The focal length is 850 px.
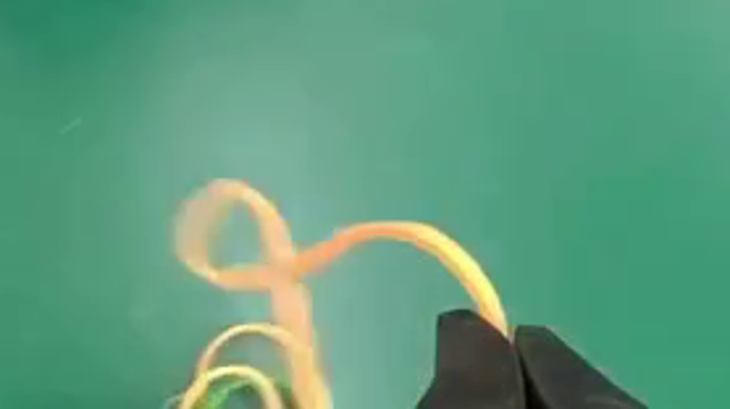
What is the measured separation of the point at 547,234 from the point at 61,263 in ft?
0.519

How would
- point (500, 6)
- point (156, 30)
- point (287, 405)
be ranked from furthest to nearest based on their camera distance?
point (500, 6) > point (156, 30) > point (287, 405)

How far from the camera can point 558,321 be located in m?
0.290

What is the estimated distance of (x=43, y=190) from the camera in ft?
0.835

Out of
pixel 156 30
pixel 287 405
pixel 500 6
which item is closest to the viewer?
pixel 287 405

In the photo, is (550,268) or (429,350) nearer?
(429,350)

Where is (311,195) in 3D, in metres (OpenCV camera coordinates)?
(-0.017, -0.003, 0.277)

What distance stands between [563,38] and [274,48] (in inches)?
4.43

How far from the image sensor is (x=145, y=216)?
0.261m

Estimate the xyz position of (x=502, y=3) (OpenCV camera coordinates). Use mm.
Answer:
(52, -75, 320)

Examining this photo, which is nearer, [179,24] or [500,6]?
[179,24]

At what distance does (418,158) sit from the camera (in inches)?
11.49

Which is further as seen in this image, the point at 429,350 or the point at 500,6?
the point at 500,6

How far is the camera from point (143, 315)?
0.253 meters

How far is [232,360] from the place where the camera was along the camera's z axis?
0.256 m

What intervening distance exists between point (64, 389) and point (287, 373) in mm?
62

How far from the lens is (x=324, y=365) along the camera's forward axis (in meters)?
0.263

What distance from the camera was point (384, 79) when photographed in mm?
296

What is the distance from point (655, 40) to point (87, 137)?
0.218 m

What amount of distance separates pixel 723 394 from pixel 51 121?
245mm

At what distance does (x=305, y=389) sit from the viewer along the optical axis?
0.260 metres

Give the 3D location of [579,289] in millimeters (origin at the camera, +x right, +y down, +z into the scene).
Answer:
(75, 30, 295)

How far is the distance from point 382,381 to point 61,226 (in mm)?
106
